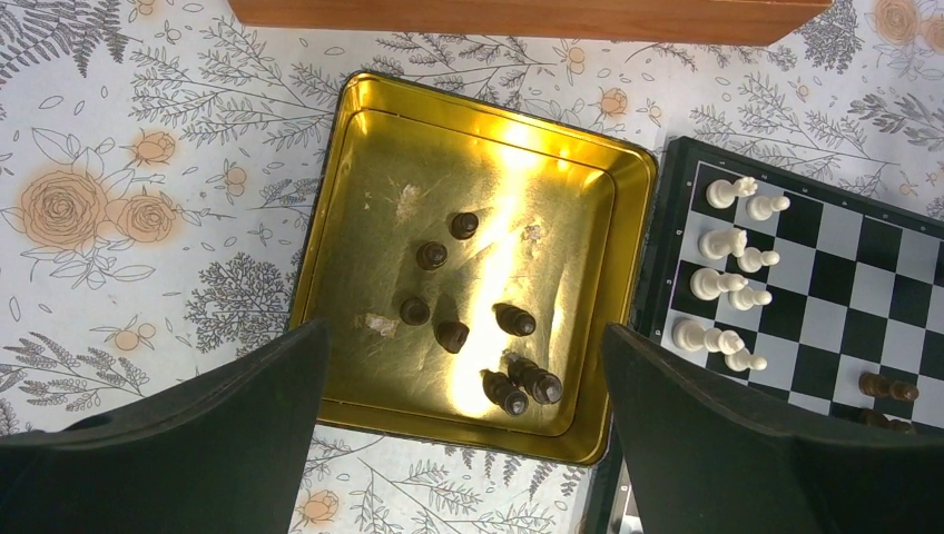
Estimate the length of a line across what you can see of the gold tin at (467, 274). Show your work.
Physical span ≈ 17.2 cm
Edge pixels: (437, 440), (498, 108)
Span in pixels = √((498 − 437)² + (440 − 108)²) = 338 px
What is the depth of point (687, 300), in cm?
29.3
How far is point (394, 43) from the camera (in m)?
0.28
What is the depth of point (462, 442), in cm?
23.8
